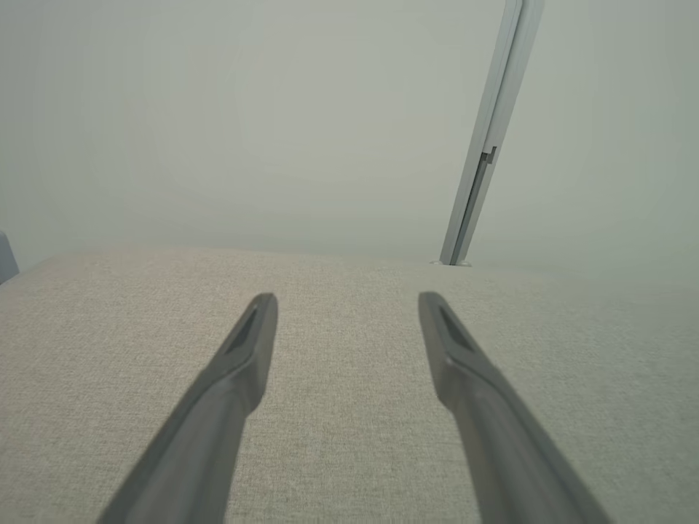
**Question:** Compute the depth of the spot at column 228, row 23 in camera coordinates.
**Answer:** Approx. 613 mm.

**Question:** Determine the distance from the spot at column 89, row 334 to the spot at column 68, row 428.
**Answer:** Approx. 100 mm.

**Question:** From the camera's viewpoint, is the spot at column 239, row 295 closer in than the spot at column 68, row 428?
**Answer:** No.

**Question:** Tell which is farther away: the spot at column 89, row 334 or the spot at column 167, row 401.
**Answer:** The spot at column 89, row 334.

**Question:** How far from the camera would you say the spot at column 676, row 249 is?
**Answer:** Approx. 841 mm.

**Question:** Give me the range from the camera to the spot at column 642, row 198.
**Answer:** Approx. 785 mm.

